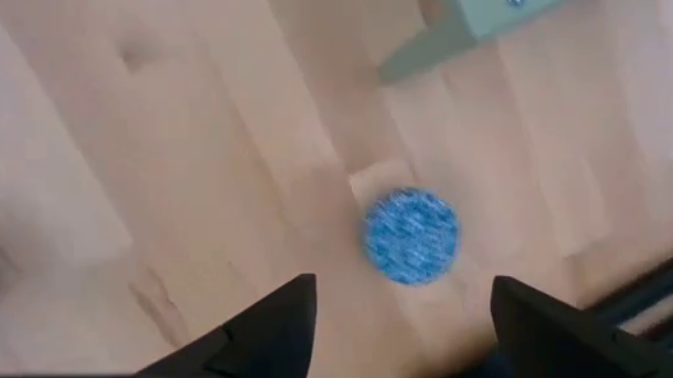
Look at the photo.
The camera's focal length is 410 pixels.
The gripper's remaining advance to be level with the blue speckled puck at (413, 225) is 0.146 m.
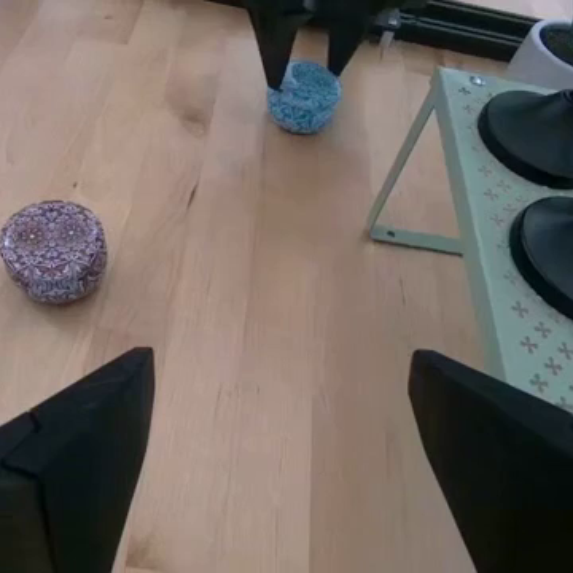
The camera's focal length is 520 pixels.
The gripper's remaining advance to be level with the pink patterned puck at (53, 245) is 0.195 m.
